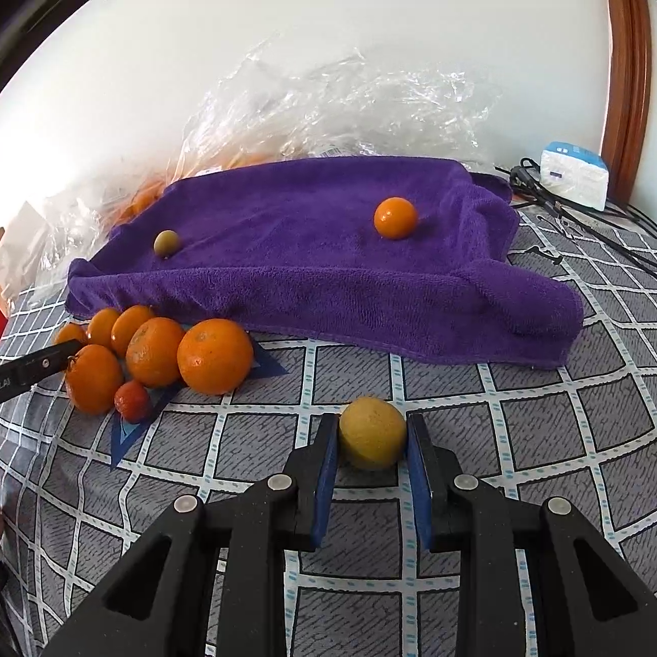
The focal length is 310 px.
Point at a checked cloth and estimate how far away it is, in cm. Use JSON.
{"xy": [518, 430], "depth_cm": 12.1}
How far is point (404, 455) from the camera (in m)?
0.119
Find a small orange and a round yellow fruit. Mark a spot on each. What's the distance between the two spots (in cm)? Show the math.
Small orange: at (395, 218), depth ≈ 20.1 cm
Round yellow fruit: at (372, 440), depth ≈ 10.2 cm
Offset in the image plane ≈ 12.0 cm
Depth offset = 20.1 - 10.2 = 9.9 cm
Total distance = √(offset in the image plane² + depth offset²) = √(12.0² + 9.9²) = 15.6 cm
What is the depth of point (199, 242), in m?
0.240
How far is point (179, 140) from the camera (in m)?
0.318
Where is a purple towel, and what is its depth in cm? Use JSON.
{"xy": [316, 273], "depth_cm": 14.2}
